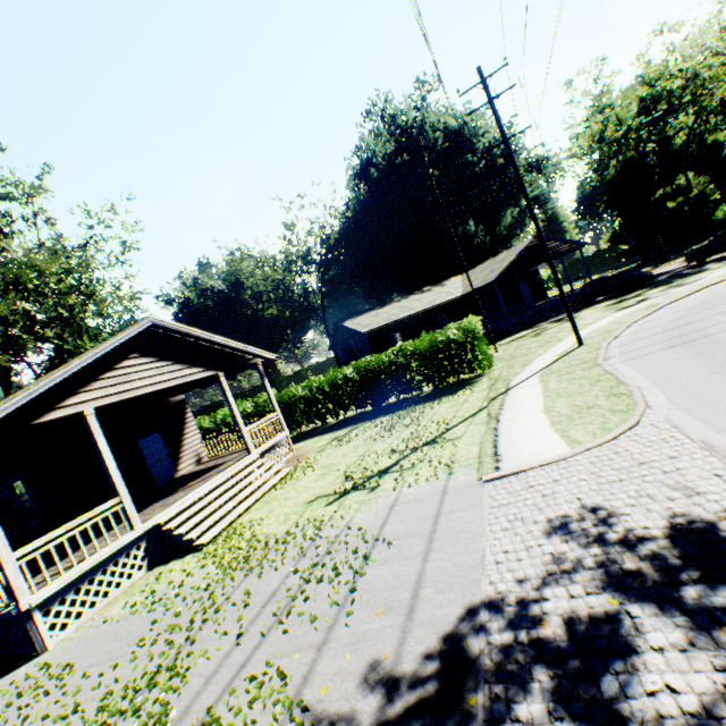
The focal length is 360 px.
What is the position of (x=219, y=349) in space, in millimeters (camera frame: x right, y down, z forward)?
(-5723, -520, 14477)

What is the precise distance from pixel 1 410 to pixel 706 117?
6612 centimetres

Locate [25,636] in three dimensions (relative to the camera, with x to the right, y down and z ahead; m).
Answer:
(-7.80, 6.33, 8.39)

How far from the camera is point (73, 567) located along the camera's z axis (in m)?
8.73

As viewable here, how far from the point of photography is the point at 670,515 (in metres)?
4.42

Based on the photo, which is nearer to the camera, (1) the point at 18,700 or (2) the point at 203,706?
(2) the point at 203,706

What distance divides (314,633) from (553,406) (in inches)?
298

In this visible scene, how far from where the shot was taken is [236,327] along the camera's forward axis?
63594mm

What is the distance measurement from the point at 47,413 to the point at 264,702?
8.29 meters

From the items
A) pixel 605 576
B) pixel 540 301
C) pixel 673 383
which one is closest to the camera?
pixel 605 576

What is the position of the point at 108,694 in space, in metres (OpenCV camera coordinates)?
(-3.64, 4.75, 5.19)

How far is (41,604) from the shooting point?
24.6 feet

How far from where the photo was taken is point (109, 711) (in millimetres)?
4887

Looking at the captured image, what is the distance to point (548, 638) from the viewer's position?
3.55 m

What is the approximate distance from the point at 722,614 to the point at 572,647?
1260mm

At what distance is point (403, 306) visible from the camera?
3356cm

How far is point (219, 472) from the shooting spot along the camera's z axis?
44.3 ft

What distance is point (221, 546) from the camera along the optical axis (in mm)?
8922

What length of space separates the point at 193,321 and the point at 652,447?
64086mm

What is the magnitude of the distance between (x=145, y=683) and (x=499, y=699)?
16.3ft

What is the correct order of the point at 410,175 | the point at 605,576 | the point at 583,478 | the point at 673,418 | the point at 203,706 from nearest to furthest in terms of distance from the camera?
the point at 605,576 → the point at 203,706 → the point at 583,478 → the point at 673,418 → the point at 410,175

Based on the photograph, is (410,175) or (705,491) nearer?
(705,491)

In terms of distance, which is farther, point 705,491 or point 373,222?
point 373,222
